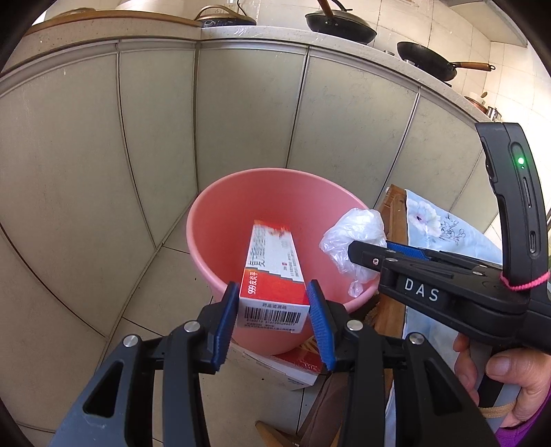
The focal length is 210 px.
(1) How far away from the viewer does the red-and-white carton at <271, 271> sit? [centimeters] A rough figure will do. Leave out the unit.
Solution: 14
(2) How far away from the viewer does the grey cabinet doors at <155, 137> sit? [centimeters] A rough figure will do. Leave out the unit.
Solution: 50
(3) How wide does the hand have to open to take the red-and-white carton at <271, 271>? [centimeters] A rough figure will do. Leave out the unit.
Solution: 4
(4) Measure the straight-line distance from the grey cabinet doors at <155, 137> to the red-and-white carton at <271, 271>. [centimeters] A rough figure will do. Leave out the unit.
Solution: 59
